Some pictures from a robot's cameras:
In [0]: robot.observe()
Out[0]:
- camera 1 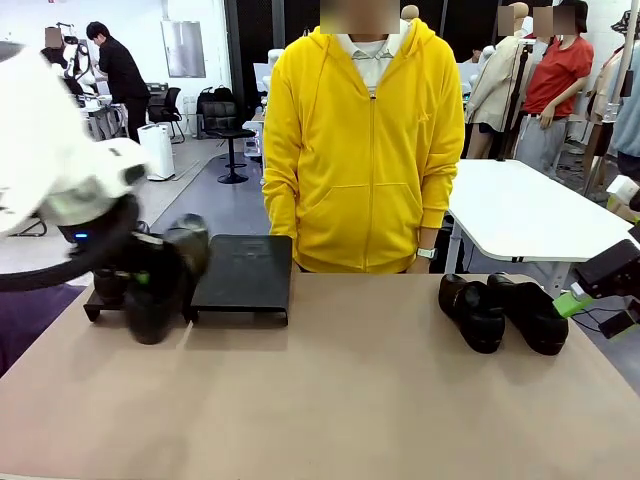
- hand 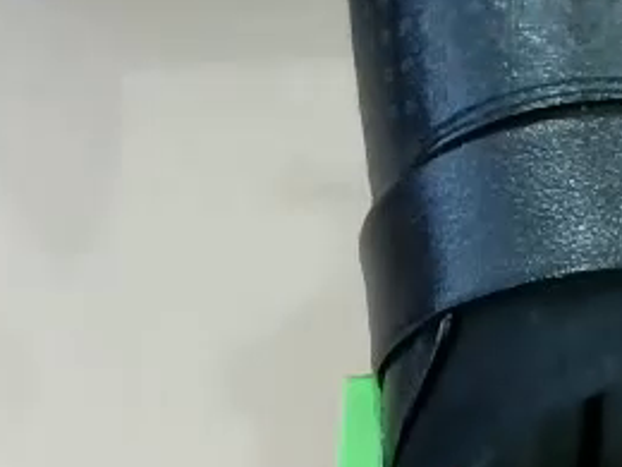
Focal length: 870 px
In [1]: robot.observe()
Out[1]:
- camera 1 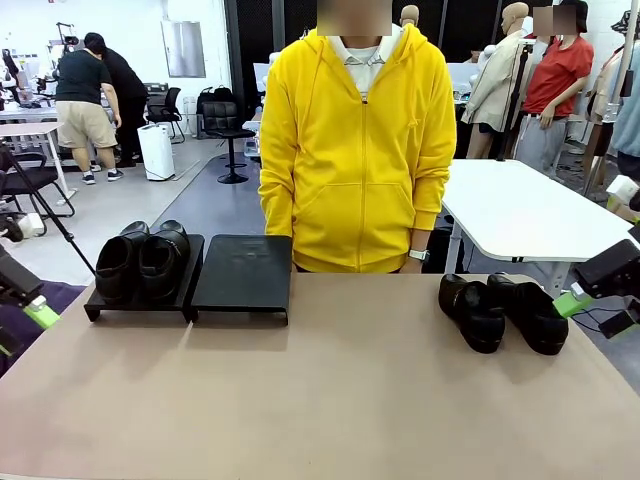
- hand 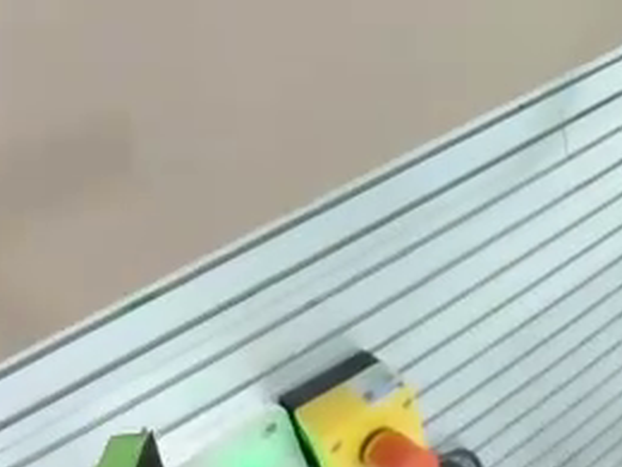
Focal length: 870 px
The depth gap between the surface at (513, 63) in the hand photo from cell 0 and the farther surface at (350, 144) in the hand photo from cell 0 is 0.307 m.
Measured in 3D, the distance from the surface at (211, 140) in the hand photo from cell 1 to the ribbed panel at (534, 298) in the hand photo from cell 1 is 0.423 m.
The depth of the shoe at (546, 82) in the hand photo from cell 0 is 0.104 m.
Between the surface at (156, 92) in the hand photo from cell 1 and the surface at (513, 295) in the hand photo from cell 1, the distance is 0.428 m.
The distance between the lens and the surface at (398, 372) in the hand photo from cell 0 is 0.113 m.
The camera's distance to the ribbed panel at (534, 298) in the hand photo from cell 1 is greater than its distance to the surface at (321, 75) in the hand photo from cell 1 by 0.330 m.
